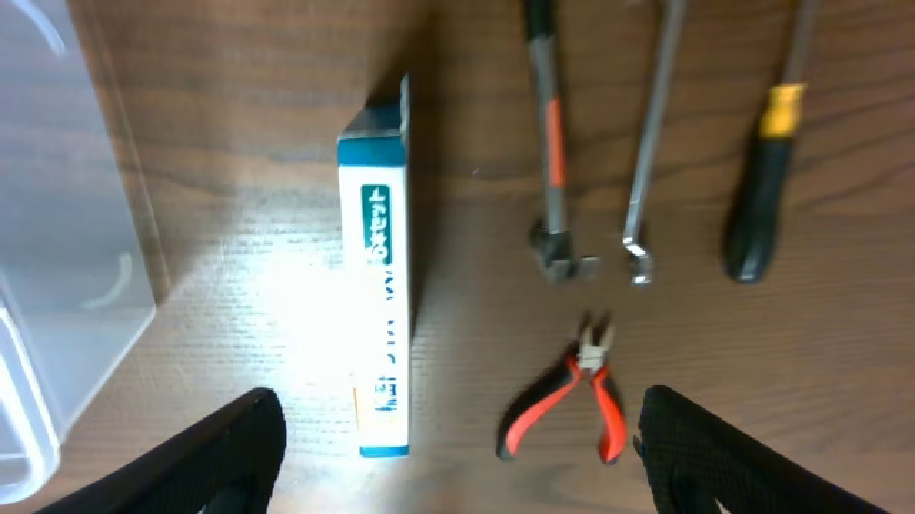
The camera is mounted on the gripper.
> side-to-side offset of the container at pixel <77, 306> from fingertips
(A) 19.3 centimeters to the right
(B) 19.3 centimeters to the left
(B) 19.3 centimeters to the left
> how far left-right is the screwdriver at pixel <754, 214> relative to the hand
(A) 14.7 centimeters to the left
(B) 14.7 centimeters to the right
(B) 14.7 centimeters to the right
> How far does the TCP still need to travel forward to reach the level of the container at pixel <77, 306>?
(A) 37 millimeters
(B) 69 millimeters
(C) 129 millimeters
(C) 129 millimeters
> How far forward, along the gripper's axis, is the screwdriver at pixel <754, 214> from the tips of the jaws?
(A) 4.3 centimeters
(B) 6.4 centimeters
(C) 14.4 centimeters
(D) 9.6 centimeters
(C) 14.4 centimeters
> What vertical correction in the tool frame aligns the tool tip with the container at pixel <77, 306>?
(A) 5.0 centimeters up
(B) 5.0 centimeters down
(B) 5.0 centimeters down
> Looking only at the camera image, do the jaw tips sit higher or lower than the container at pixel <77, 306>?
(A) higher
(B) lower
(B) lower
